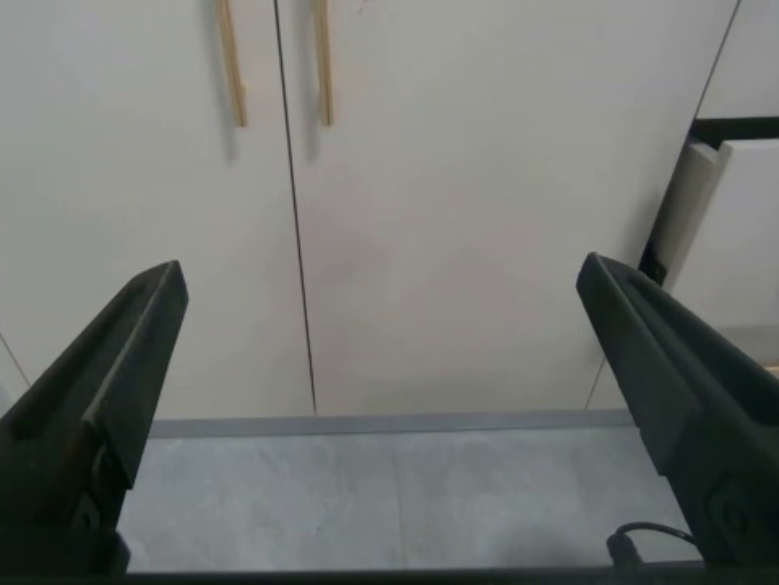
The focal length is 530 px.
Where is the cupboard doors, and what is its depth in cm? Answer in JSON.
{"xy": [479, 212], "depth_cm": 59.3}
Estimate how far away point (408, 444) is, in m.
0.876
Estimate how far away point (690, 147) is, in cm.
56.2
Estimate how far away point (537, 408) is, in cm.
80.8
